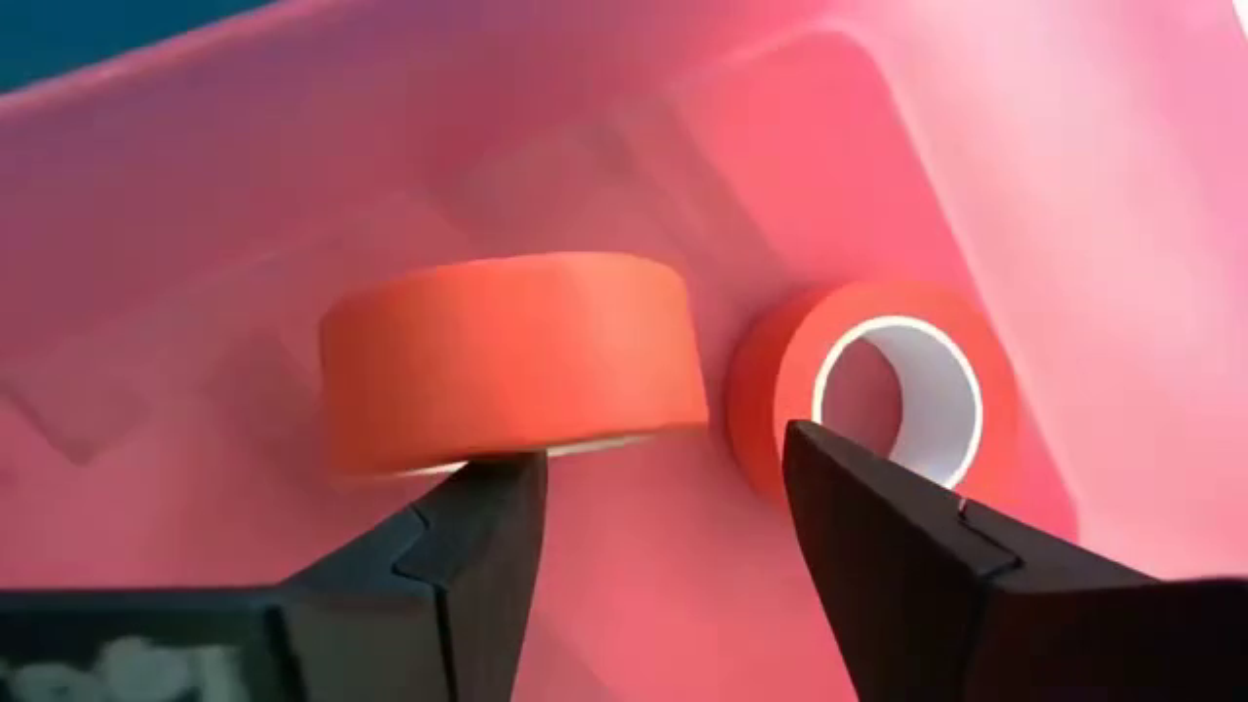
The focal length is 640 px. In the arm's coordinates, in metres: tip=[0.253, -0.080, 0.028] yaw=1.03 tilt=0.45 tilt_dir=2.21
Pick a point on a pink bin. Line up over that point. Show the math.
Pink bin: at (977, 145)
Where the gripper would land: (629, 434)
Offset right in the image ≈ 0.098 m
Offset up in the image ≈ 0.079 m
Image right, in the arm's axes = (cos(yaw), sin(yaw)) = (cos(1.03), sin(1.03)) = (0.515, 0.857)
Image up, in the arm's axes = (-sin(yaw), cos(yaw)) = (-0.857, 0.515)
Move = offset right · image right + offset up · image up = 0.098 · (0.515, 0.857) + 0.079 · (-0.857, 0.515) = (-0.017, 0.125) m
Goal = tip + move = (0.253, -0.080) + (-0.017, 0.125) = (0.236, 0.045) m
Distance to move = √((-0.017)² + 0.125²) = 0.126 m
Lined up before moving (within 0.02 m)? 0.126 ≥ 0.02, so no
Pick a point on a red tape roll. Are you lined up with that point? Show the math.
Red tape roll: at (925, 328)
Where the gripper would land: (629, 434)
Offset right in the image ≈ 0.061 m
Offset up in the image ≈ 0.025 m
Image right, in the arm's axes = (cos(yaw), sin(yaw)) = (cos(1.03), sin(1.03)) = (0.515, 0.857)
Image up, in the arm's axes = (-sin(yaw), cos(yaw)) = (-0.857, 0.515)
Move = offset right · image right + offset up · image up = 0.061 · (0.515, 0.857) + 0.025 · (-0.857, 0.515) = (0.010, 0.065) m
Goal = tip + move = (0.253, -0.080) + (0.010, 0.065) = (0.263, -0.015) m
Distance to move = √(0.010² + 0.065²) = 0.066 m
Lined up (within 0.02 m)? 0.066 ≥ 0.02, so no
